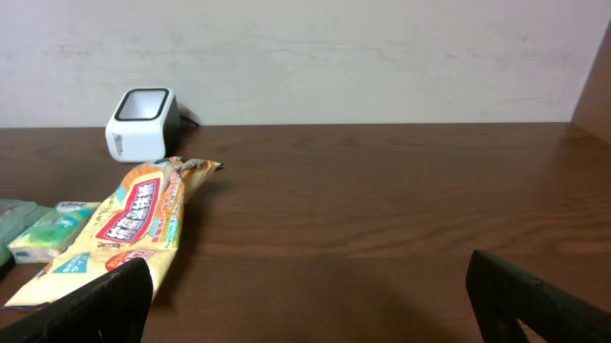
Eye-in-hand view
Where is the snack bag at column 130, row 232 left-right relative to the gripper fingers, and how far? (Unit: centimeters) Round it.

My estimate is 17 centimeters to the left.

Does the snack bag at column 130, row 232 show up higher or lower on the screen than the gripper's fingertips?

The snack bag at column 130, row 232 is higher in the 2D image.

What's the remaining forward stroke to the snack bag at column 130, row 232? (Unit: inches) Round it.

Roughly 7 inches.

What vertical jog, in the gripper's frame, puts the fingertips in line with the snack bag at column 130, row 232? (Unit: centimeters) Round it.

It's 11 centimeters down.

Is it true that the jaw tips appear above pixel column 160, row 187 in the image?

No.

